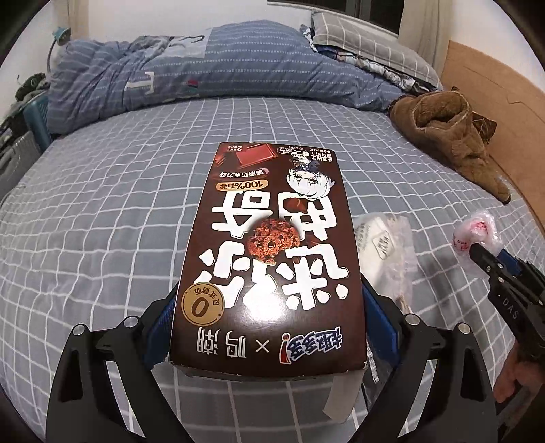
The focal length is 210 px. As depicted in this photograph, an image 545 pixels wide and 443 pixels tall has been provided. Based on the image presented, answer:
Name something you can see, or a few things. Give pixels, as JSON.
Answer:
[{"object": "bag", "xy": [473, 235]}]

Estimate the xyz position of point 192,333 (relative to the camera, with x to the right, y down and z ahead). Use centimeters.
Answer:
(-3.3, 4.7, 7.6)

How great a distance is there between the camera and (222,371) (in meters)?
0.068

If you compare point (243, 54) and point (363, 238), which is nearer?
point (363, 238)

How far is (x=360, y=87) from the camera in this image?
2.008ft

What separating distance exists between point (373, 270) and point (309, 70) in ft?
2.233

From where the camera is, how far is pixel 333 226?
0.111 meters

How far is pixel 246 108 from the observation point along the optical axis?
1.807 feet

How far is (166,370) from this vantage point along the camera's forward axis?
133 millimetres

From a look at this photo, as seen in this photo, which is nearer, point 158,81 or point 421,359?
point 421,359

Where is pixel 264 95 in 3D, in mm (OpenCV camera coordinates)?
(-21, -448, 635)

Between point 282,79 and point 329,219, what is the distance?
0.662 meters

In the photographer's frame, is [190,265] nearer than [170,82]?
Yes

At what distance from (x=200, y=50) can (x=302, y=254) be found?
0.740 metres

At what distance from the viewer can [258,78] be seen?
0.562 meters

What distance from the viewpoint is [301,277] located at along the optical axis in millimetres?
94

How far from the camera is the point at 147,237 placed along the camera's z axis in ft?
0.724

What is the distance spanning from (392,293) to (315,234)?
0.464ft
